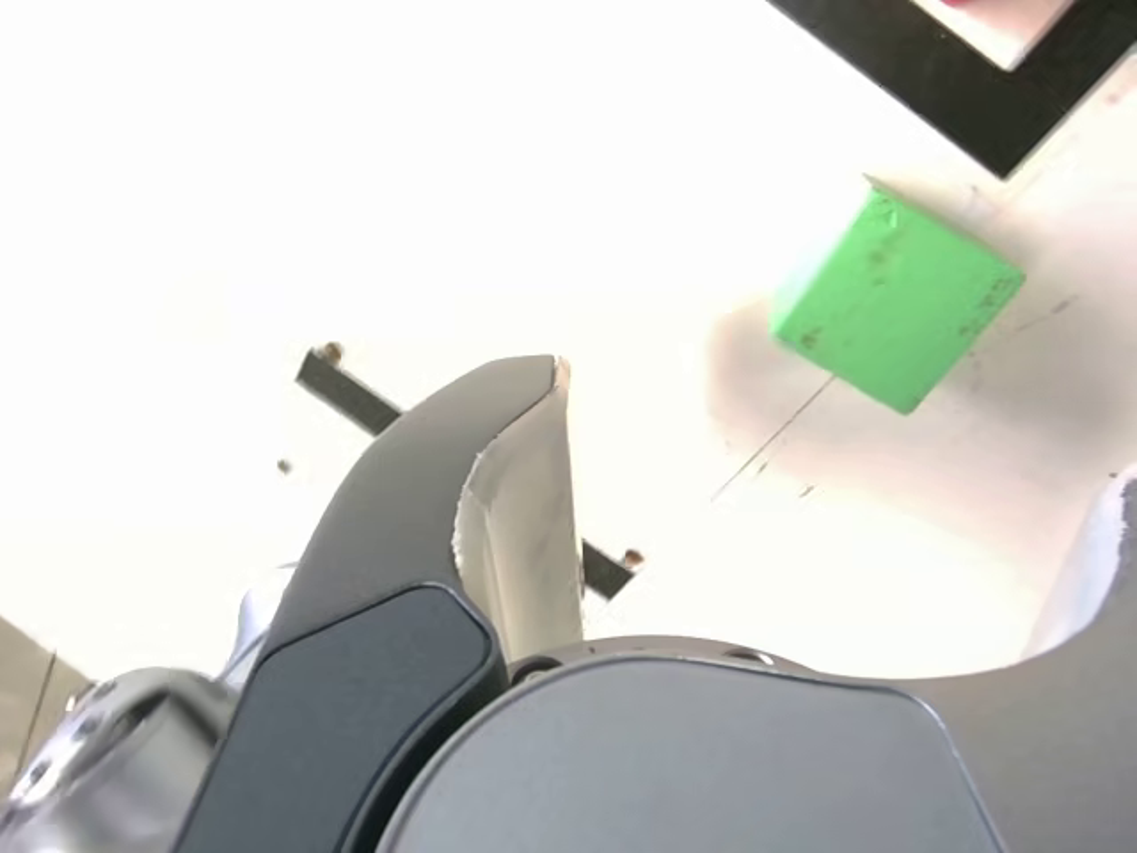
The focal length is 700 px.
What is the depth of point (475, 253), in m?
0.225
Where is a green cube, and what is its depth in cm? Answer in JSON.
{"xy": [898, 301], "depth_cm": 15.8}
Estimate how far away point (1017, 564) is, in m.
0.218
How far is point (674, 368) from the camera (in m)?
0.223
